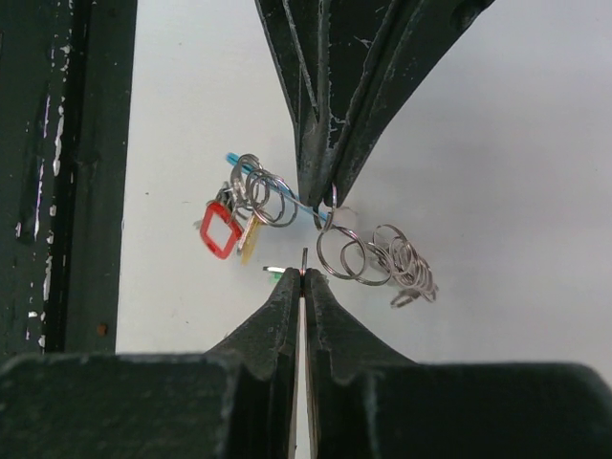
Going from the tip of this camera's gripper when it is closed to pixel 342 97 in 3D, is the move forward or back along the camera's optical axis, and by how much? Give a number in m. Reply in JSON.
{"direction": "back", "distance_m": 0.038}

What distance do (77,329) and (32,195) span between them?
0.090 m

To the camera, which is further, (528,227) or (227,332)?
(528,227)

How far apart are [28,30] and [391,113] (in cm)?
28.0

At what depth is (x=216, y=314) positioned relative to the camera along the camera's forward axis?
0.278m

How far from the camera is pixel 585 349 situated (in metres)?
0.348

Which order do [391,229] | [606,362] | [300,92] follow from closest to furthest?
[300,92], [391,229], [606,362]

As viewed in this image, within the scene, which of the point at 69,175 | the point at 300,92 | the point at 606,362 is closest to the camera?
the point at 300,92

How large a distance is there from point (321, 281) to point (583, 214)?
0.348m

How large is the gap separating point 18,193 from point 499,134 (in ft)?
1.219

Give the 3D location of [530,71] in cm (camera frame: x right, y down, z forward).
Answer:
(20.9, -14.8, 37.9)

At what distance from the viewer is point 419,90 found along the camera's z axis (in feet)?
1.135

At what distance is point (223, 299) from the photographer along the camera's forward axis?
280 millimetres

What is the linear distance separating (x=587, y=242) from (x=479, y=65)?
18.6cm

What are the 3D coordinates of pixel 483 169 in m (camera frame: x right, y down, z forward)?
(0.151, -0.051, 0.350)

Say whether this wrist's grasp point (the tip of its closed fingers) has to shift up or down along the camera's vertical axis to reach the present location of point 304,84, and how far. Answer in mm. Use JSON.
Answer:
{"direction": "up", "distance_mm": 65}

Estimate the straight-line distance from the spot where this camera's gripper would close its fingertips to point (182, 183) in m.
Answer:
0.168

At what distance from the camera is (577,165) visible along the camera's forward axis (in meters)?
0.376

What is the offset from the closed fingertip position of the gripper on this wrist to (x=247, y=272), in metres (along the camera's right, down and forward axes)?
(-0.039, 0.012, 0.138)

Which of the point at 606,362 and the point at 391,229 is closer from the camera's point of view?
the point at 391,229

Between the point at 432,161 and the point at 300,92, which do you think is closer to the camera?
the point at 300,92

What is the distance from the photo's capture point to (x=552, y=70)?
387mm

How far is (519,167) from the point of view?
1.180 ft

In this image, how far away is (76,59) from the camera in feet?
0.931

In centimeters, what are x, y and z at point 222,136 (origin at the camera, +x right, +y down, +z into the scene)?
(-6.1, -6.7, 29.8)

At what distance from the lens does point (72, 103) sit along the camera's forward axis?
0.916 ft

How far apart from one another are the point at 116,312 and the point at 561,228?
1.206ft
